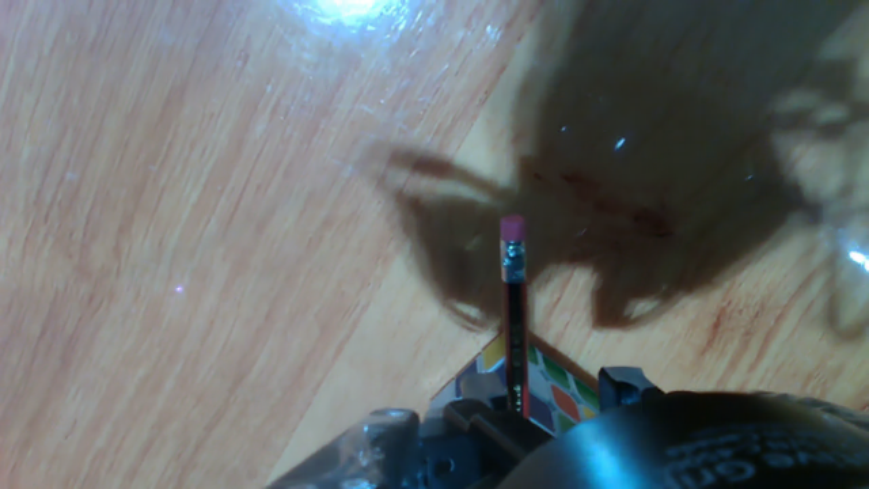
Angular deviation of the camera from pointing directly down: 26°
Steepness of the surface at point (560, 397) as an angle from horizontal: 90°
